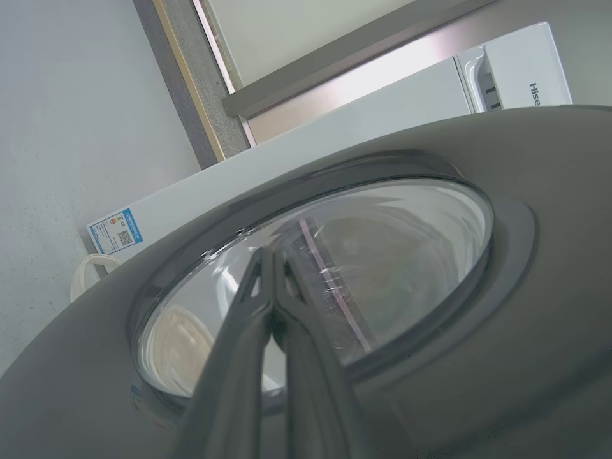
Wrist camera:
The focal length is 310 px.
Along the camera's viewing axis, the spot at pixel (3, 339) is 44.1 centimeters out.
The distance from the camera to the spot at pixel (438, 90) comes out to 42.7 centimeters.
Judging by eye, the spot at pixel (259, 164) is 48.0 centimeters from the camera.
The spot at pixel (194, 205) is at a depth of 52.0 centimeters.
In the real scene, the spot at pixel (194, 205) and the spot at pixel (3, 339) are separated by 35.9 centimeters, point to point.
The direct distance between the spot at pixel (438, 90) and the spot at pixel (246, 164) works out to 29.1 centimeters.
Relative to the camera, the spot at pixel (246, 164) sits at a depth of 48.5 centimeters.
